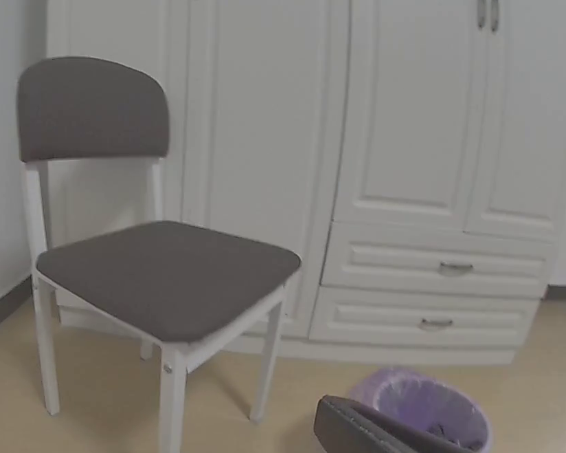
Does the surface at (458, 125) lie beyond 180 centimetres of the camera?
No.
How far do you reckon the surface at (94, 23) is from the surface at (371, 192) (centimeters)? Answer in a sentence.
As the crow flies, the surface at (94, 23) to the surface at (371, 192) is 85.4 centimetres.
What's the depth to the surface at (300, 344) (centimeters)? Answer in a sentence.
From the lens, the surface at (300, 344) is about 109.0 centimetres away.
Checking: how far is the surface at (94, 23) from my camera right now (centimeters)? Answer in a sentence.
Seen from the camera, the surface at (94, 23) lies at a depth of 75.8 centimetres.
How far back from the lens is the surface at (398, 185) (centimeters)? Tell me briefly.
The camera depth at the surface at (398, 185) is 97.7 centimetres.
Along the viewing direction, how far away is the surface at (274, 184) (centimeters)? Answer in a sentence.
The range from the camera to the surface at (274, 184) is 93.6 centimetres.
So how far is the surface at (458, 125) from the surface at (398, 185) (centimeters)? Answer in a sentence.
Measured point to point, the surface at (458, 125) and the surface at (398, 185) are 23.5 centimetres apart.
